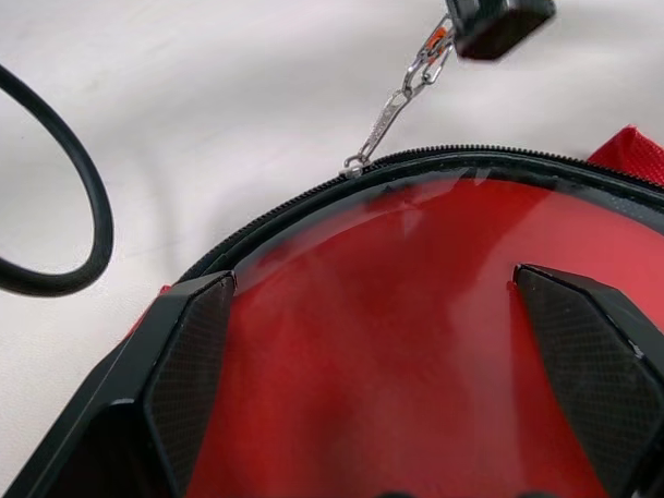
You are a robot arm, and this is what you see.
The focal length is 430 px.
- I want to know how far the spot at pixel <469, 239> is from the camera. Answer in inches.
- Somewhere near 4.7 inches.
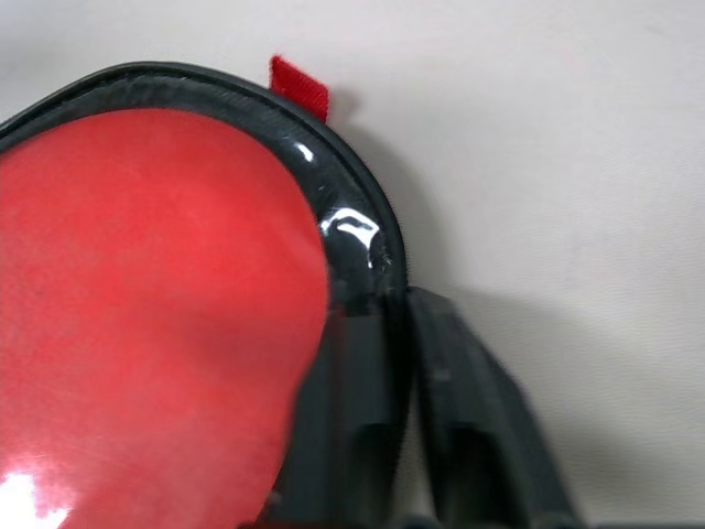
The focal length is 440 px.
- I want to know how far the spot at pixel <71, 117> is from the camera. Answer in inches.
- Somewhere near 5.9 inches.
